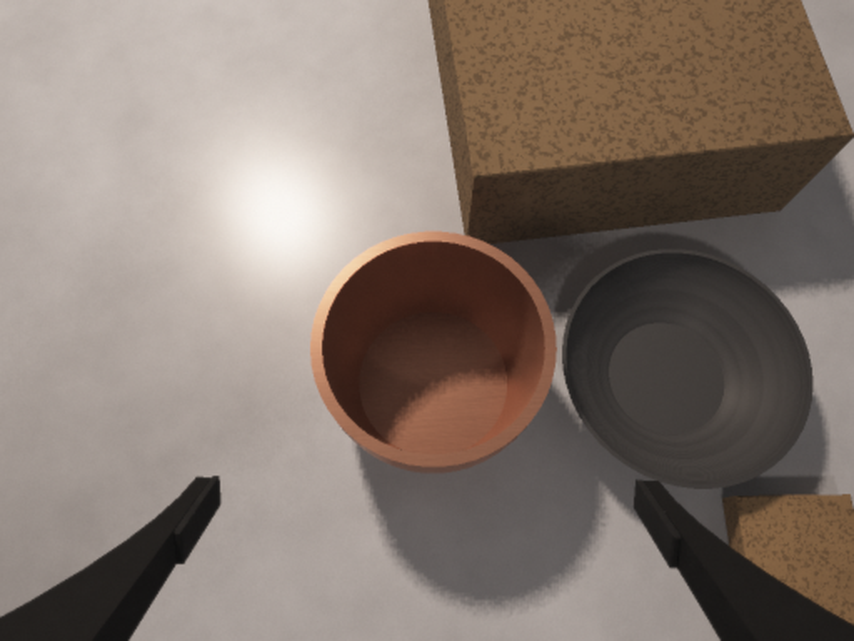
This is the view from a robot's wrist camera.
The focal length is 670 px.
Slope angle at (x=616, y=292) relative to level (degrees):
47
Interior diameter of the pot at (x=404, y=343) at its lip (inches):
4
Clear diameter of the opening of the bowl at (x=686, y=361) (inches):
4
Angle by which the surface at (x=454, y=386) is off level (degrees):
0
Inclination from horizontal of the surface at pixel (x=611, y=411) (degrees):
40
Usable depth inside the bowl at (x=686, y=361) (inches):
1
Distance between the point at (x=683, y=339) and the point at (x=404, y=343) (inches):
6
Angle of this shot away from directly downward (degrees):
20
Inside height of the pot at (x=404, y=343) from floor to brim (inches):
3
